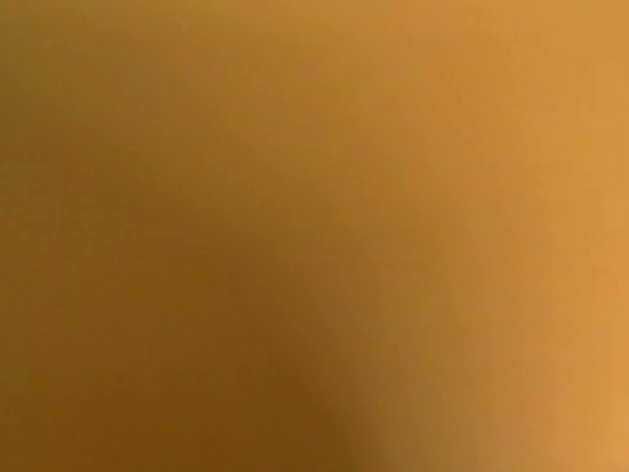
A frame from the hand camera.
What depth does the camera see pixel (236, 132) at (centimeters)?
It's roughly 9.9 centimeters from the lens.
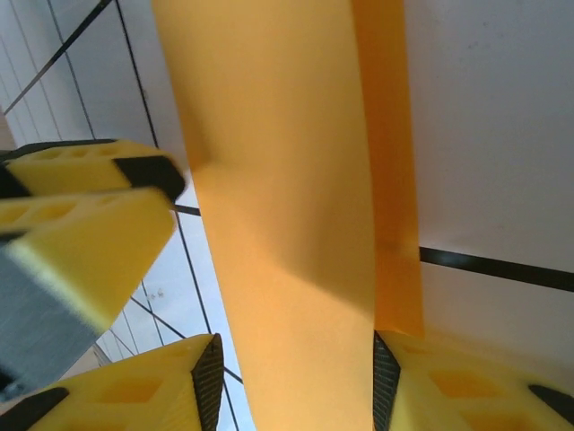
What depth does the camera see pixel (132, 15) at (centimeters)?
It's roughly 14.9 centimeters from the lens.
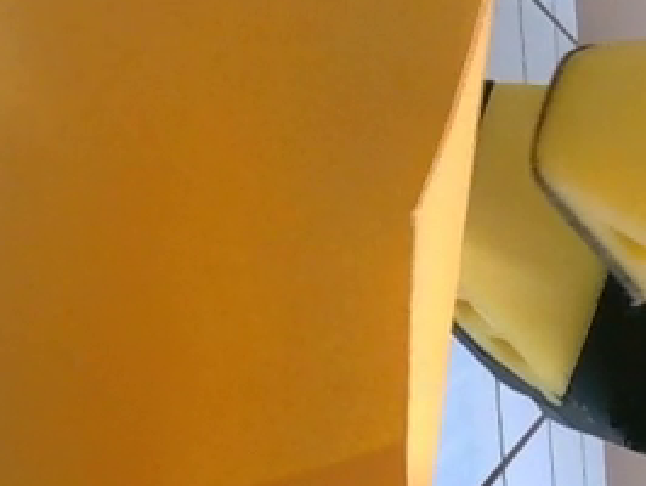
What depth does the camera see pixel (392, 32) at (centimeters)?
It's roughly 10.1 centimeters from the lens.
